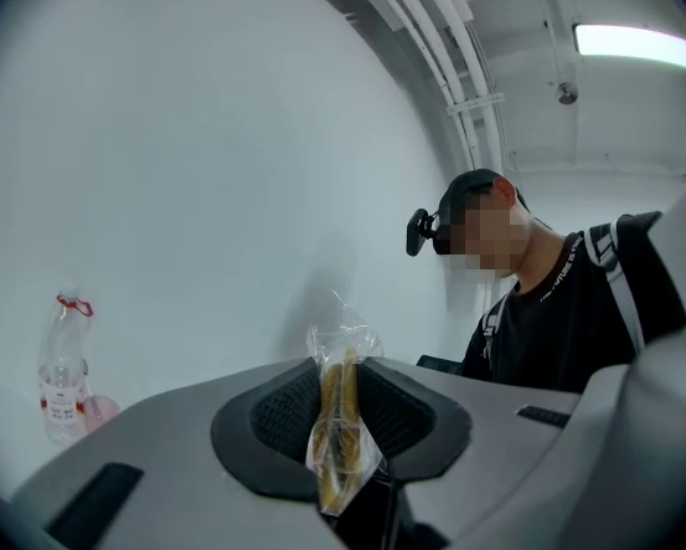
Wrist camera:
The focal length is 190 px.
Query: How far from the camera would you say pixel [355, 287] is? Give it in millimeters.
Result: From where the picture was taken, pixel [355, 287] is about 672 millimeters away.
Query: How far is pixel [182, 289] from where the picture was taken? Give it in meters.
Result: From the viewpoint of this photo, pixel [182, 289] is 0.300 meters away.
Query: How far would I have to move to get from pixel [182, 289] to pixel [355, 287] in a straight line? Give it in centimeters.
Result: The real-world distance between pixel [182, 289] and pixel [355, 287] is approximately 51.6 centimeters.
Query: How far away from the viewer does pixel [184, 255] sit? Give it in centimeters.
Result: The depth of pixel [184, 255] is 29.8 centimeters.
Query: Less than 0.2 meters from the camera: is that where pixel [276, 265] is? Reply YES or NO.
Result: NO
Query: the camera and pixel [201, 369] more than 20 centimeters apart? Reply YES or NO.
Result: YES
